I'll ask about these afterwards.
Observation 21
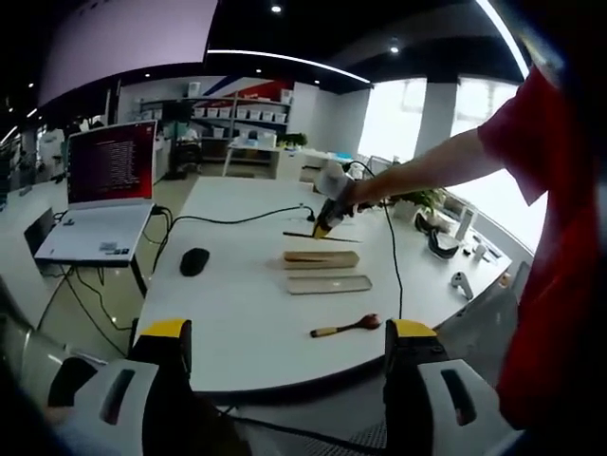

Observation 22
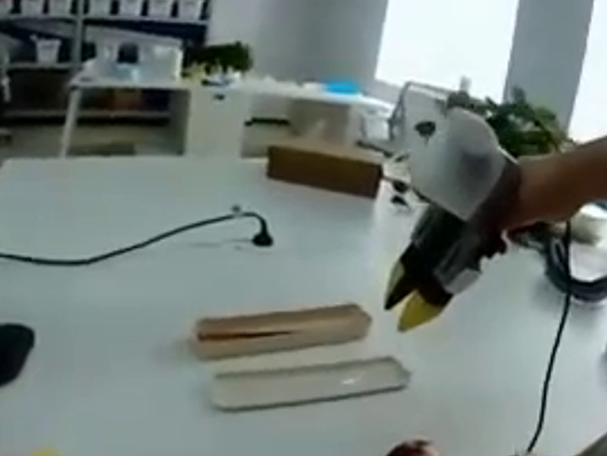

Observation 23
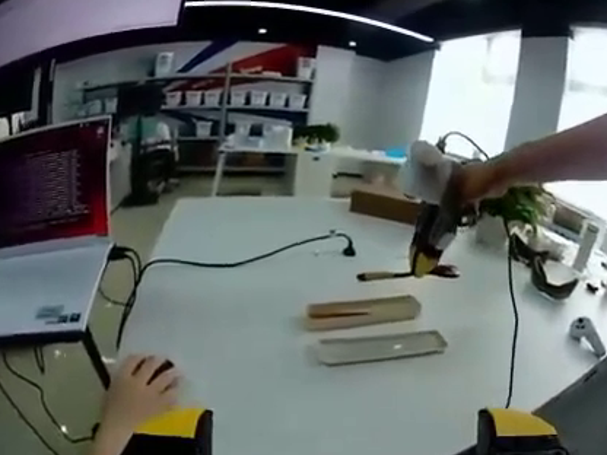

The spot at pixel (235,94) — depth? 564.6 cm from the camera.
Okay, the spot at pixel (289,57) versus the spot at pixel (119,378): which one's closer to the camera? Should be the spot at pixel (119,378).
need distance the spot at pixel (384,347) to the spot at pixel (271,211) Roughly 76.2 cm.
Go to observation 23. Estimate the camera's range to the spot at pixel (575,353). 44.0 cm from the camera.
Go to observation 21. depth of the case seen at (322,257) Estimated at 58.4 cm.
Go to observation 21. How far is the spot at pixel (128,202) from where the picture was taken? 42.9 cm, roughly.
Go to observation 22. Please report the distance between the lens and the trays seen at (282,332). Looks like 60.9 cm.
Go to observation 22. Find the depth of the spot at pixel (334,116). About 370.8 cm.
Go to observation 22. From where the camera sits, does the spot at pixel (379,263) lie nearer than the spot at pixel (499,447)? no
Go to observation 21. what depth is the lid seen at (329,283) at 51.1 cm.
